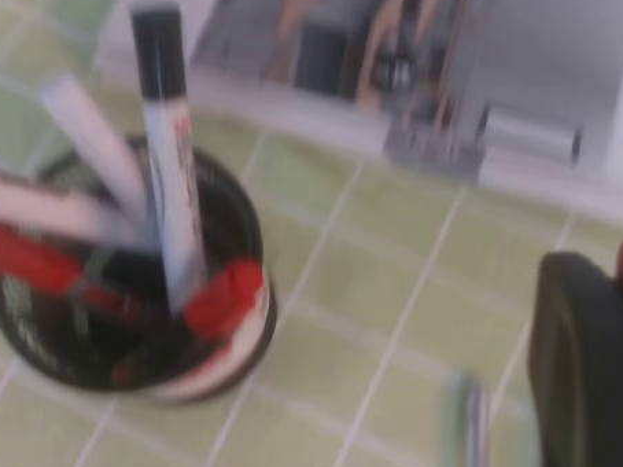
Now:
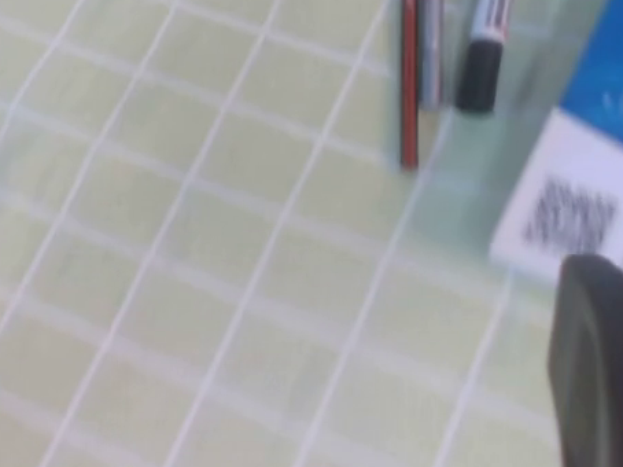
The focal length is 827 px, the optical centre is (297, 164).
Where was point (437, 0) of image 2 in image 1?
out of view
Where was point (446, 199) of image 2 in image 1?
out of view
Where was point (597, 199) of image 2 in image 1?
out of view
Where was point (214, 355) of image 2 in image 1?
out of view
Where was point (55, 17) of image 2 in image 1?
out of view
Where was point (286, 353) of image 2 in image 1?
out of view
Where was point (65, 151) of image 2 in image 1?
out of view
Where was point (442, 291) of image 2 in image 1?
out of view
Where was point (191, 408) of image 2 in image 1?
out of view
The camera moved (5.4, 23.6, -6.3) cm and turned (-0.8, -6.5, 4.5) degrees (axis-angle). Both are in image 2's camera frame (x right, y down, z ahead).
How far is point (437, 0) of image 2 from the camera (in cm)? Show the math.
In image 1: out of view, so can't triangulate
Depth ~ 37.1 cm
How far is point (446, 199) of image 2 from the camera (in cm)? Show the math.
In image 1: out of view, so can't triangulate
Depth ~ 34.5 cm
